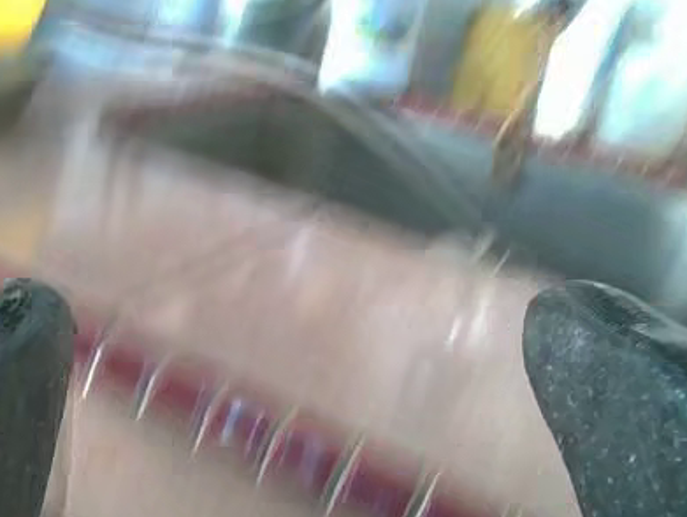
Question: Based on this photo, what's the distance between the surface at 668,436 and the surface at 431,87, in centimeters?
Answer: 62.9 cm

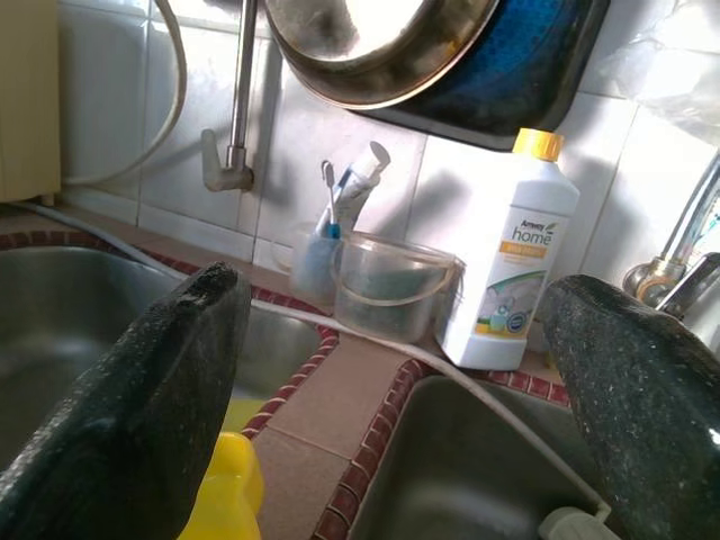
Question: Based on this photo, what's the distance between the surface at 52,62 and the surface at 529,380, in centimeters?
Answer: 69.3 cm

